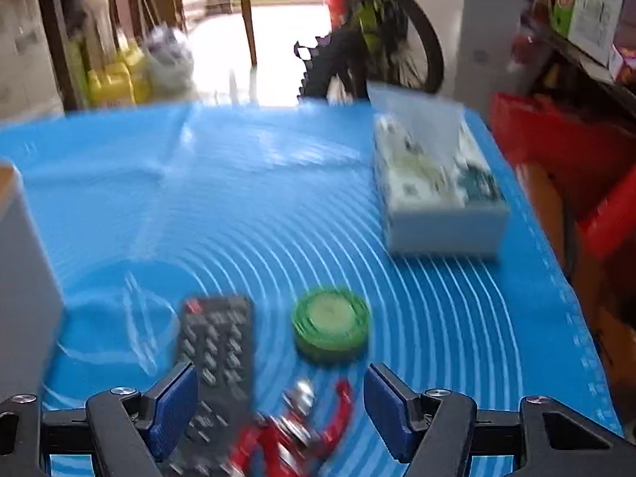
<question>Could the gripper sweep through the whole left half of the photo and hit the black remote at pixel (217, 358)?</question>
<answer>Yes.</answer>
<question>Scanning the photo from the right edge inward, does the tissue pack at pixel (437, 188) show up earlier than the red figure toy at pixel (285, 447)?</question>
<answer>Yes.</answer>
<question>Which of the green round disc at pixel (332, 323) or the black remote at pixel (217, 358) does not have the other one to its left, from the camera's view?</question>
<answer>The black remote.</answer>
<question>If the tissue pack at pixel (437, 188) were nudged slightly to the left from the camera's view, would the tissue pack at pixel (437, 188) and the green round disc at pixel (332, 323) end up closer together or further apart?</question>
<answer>Closer together.</answer>
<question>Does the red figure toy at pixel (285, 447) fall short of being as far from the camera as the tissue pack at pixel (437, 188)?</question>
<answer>Yes.</answer>
